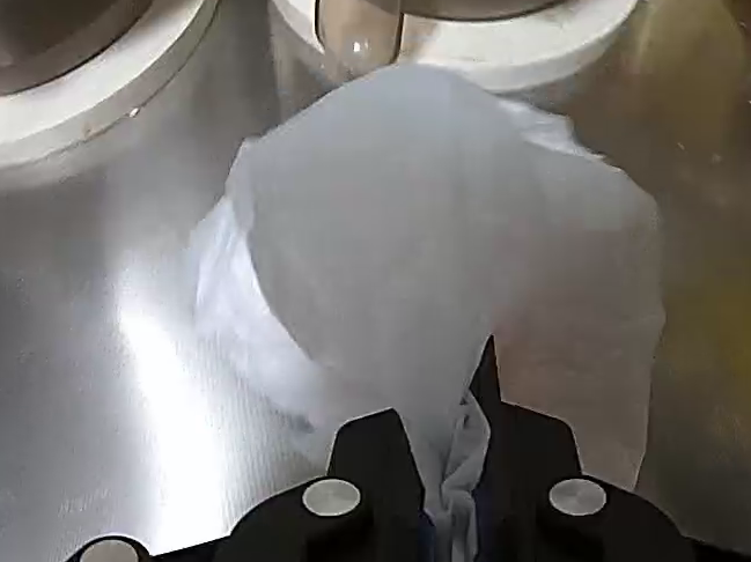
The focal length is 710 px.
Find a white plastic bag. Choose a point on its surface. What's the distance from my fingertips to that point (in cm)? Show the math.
Where the fingertips would meet: pixel (453, 365), depth ≈ 13.1 cm
White plastic bag: pixel (412, 220), depth ≈ 10.5 cm
Forward = object depth − fingertip depth = 10.5 − 13.1 = -2.6 cm
Right of the fingertips ≈ -0.6 cm
Down from the fingertips ≈ -2.9 cm
Total distance = √(forward² + right² + down²) = √((-2.6)² + (-0.6)² + (-2.9)²) = 3.9 cm
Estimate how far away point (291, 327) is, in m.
0.10
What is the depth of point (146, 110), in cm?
22.6
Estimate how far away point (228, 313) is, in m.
0.11
